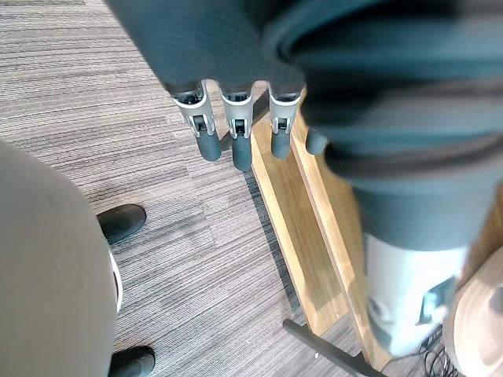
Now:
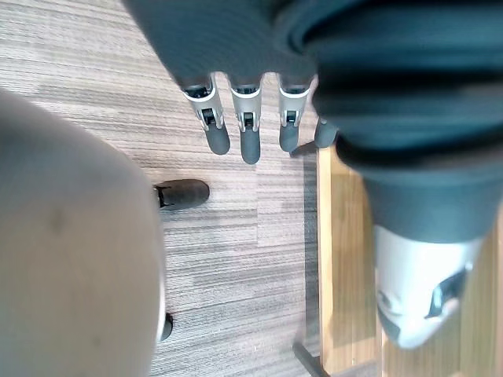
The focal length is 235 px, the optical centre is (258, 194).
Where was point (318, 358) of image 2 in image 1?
[306, 326]
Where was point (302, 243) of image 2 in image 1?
[260, 228]
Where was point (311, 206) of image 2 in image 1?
[257, 190]
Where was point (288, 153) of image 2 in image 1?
hidden
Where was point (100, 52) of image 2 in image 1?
out of view
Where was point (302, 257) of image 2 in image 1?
[265, 240]
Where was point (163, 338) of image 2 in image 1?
[147, 372]
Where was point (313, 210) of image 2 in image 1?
[259, 193]
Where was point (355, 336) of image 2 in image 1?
[332, 292]
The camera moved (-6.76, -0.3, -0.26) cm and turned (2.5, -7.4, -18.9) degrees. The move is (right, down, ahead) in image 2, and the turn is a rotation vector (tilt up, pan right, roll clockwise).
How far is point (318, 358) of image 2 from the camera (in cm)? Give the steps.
Same point in image 1: (306, 326)
Lens distortion: small
With the camera's turn undone = (306, 326) rotated by (-2.5, 7.4, 18.9) degrees = (290, 357)
Disparity in x = 290 - 318 = -28 px
Pixels from centre = 290 - 258 = 32 px
Depth = (focal length * move right - pixels from centre * move ahead) / disparity = (235 * (-6.76) - 32 * (-0.26)) / (-28) = (-1588.6 - (-8.32)) / (-28) = -1580.28 / (-28) = 56.4 cm
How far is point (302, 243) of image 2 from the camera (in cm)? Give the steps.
Same point in image 1: (260, 228)
Lens distortion: small
With the camera's turn undone = (260, 228) rotated by (-2.5, 7.4, 18.9) degrees = (277, 242)
Disparity in x = 277 - 302 = -25 px
Pixels from centre = 277 - 258 = 19 px
Depth = (focal length * move right - pixels from centre * move ahead) / disparity = (235 * (-6.76) - 19 * (-0.26)) / (-25) = (-1588.6 - (-4.94)) / (-25) = -1583.66 / (-25) = 63.3 cm
